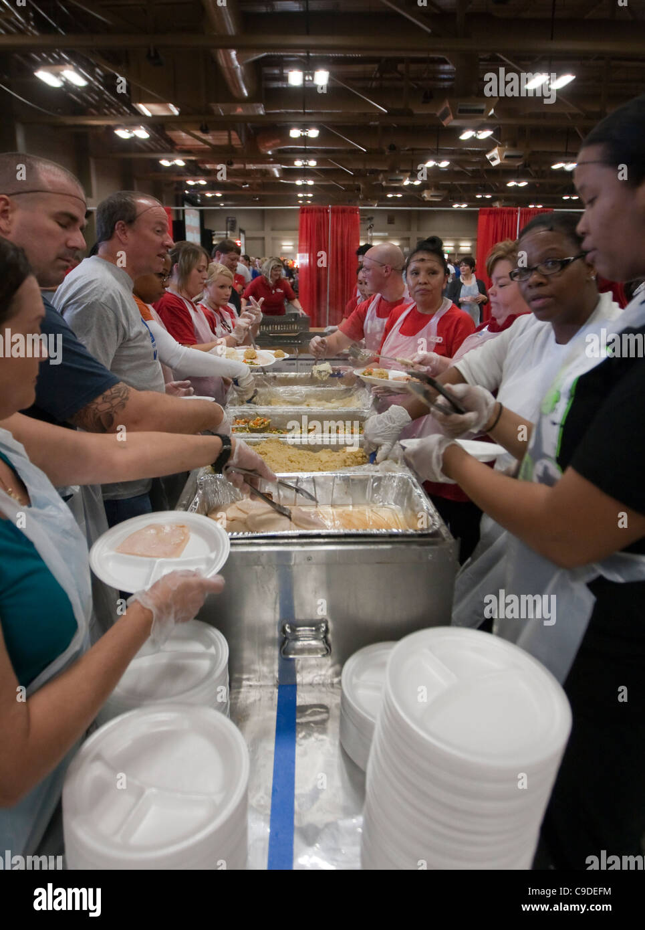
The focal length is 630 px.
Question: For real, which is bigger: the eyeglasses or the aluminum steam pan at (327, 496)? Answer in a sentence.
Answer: The aluminum steam pan is the bigger object.

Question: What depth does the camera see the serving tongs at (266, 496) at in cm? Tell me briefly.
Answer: Approximately 131 centimeters.

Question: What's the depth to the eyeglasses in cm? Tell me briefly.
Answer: Close to 116 centimeters.

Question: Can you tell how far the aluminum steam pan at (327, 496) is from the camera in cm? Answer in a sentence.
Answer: Its depth is about 147 centimeters.

